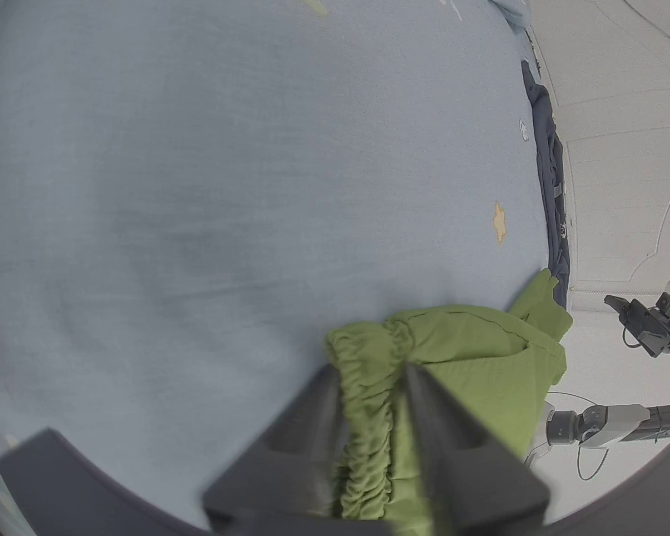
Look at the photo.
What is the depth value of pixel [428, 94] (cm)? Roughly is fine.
11 centimeters, roughly.
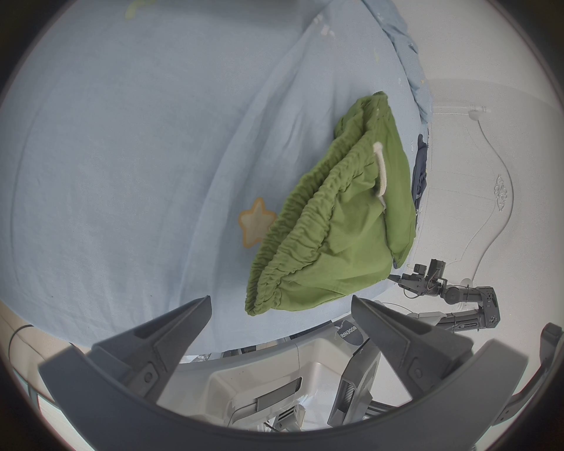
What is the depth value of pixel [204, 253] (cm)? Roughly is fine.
10 centimeters, roughly.
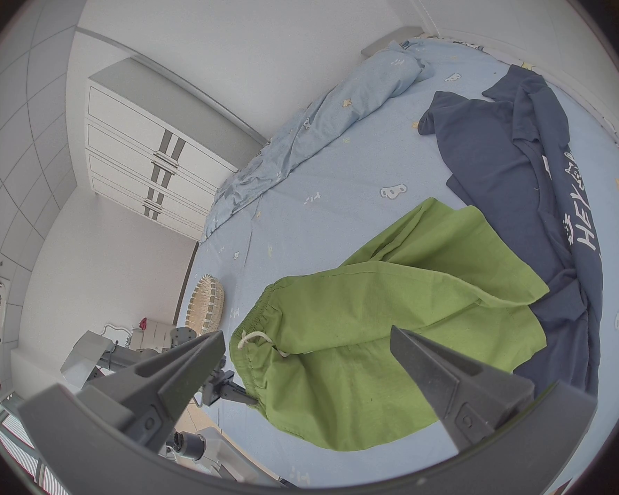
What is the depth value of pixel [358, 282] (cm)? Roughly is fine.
25 centimeters, roughly.
